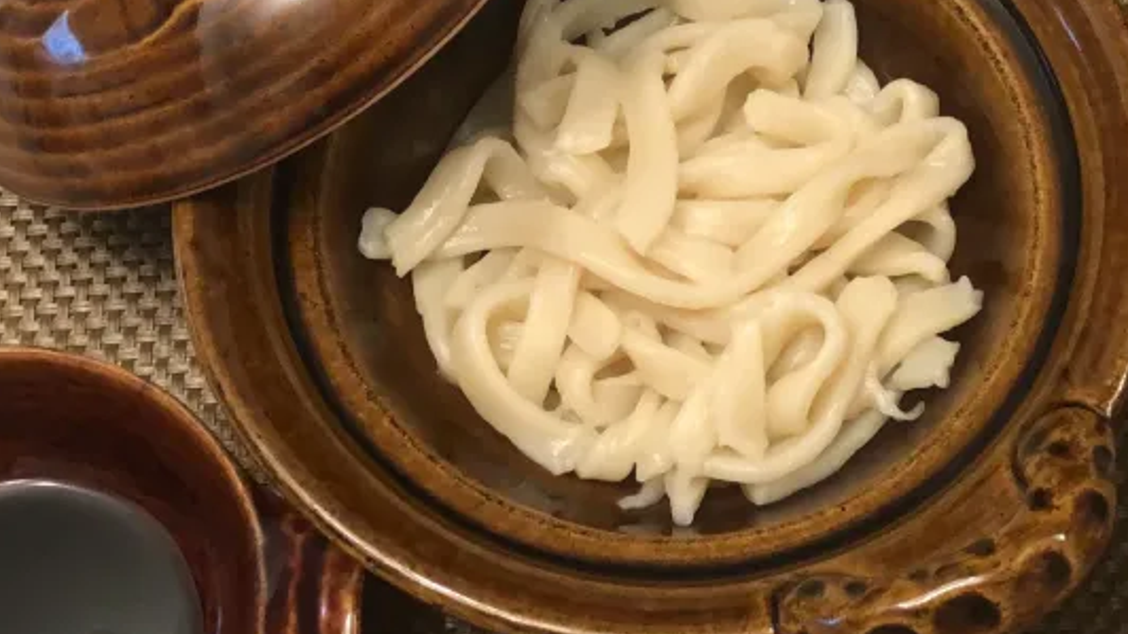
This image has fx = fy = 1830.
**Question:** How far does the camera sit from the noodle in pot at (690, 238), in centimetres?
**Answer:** 38.5 cm

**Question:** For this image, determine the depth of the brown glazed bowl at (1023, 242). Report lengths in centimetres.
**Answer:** 36.8 cm

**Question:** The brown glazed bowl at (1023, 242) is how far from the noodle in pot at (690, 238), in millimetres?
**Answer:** 69 mm

